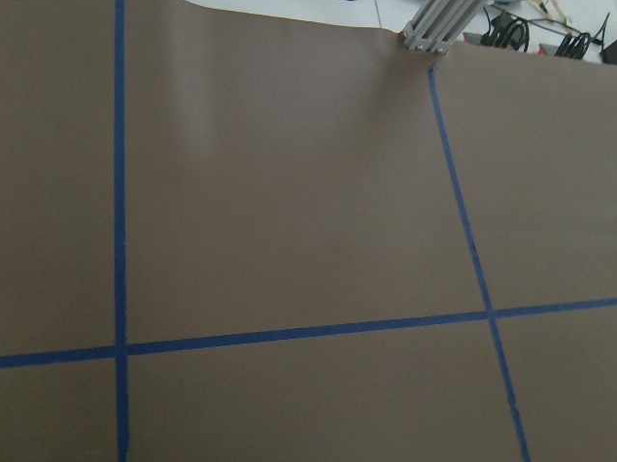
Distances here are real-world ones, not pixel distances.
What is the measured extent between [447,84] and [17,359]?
1.937 feet

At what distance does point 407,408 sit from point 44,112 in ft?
1.550

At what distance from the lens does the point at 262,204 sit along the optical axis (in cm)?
48.8

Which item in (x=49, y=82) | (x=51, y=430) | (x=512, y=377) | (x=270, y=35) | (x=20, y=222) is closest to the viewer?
(x=51, y=430)

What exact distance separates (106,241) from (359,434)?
1.006 ft

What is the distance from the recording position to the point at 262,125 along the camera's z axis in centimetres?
51.9

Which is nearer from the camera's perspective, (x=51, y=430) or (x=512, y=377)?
(x=51, y=430)

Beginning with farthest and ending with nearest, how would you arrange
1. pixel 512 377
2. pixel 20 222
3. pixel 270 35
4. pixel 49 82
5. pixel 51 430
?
pixel 270 35, pixel 512 377, pixel 49 82, pixel 20 222, pixel 51 430

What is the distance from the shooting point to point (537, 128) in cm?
65.3

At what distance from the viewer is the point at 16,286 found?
15.50 inches

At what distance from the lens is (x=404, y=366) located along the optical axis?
0.475m

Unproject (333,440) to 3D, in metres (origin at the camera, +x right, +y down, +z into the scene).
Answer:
(0.024, 0.200, 0.429)

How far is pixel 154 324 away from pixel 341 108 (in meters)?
0.332

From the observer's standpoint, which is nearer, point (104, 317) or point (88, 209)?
point (104, 317)

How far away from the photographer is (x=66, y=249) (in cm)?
41.6

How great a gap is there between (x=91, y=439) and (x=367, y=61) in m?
0.523

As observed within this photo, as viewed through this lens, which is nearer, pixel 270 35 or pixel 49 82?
pixel 49 82

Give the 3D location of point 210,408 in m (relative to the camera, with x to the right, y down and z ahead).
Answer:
(-0.089, 0.160, 0.408)

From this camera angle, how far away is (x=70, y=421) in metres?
0.374

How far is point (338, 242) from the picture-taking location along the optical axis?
50.0 cm

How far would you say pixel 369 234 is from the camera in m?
0.515

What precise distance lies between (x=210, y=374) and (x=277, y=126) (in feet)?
0.921

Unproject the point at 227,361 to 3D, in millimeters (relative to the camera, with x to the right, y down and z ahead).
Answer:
(-76, 123, 425)
